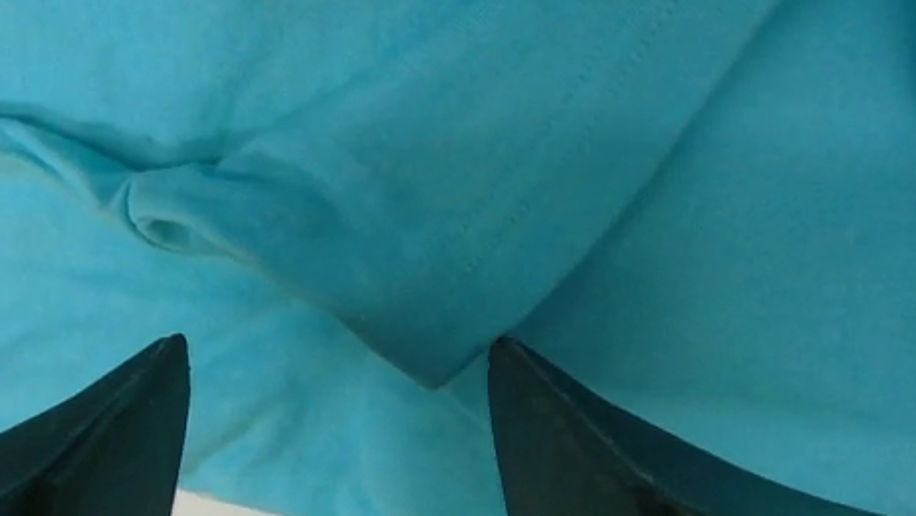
Taken left-right from the claw, the teal fabric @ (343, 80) is located 1mm to the right.
The teal fabric lies ahead of the gripper tips, along the gripper axis, by 43mm.
